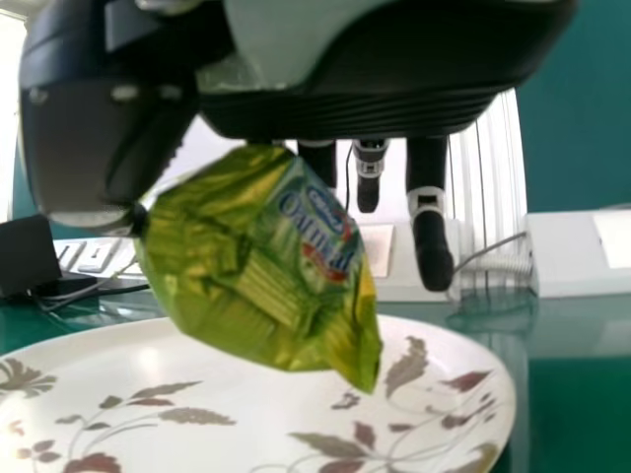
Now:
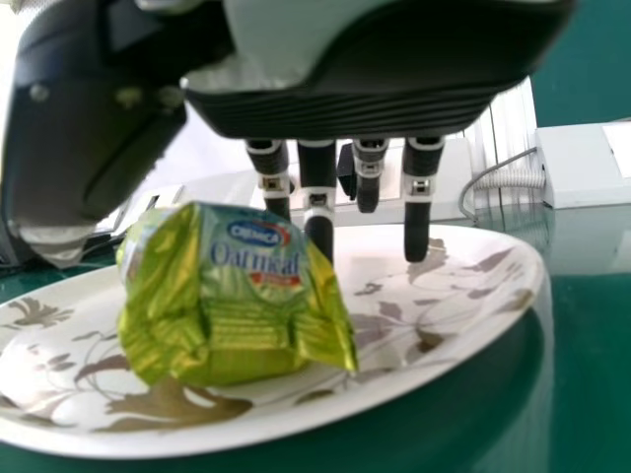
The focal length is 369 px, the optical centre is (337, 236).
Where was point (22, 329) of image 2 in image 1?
[5, 395]
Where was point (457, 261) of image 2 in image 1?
[436, 372]
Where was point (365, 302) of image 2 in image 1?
[341, 419]
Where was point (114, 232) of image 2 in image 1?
[101, 272]
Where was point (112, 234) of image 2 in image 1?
[99, 275]
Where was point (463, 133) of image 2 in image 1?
[454, 213]
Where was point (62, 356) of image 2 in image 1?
[46, 442]
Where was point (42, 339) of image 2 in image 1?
[26, 414]
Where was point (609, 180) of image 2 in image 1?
[595, 271]
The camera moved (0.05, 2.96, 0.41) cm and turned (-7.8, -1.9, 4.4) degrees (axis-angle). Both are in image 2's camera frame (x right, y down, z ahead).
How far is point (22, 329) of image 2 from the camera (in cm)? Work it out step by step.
Same point in image 1: (5, 395)
Lens distortion: too large to triangulate
Estimated depth ~ 15.3 cm
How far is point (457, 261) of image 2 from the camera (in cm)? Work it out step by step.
Same point in image 1: (436, 372)
Lens distortion: too large to triangulate
Estimated depth ~ 19.2 cm
